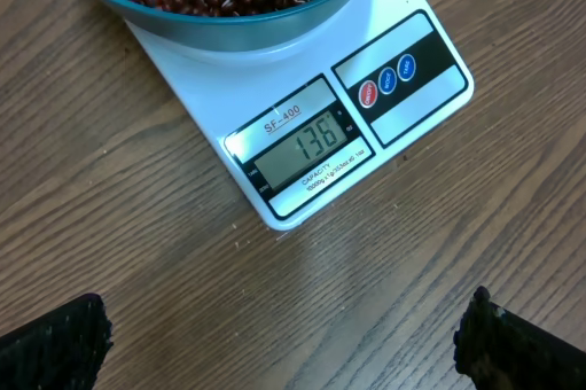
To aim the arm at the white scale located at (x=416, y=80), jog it three inches to the right and one inch up.
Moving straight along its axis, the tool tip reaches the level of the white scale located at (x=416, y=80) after six inches.
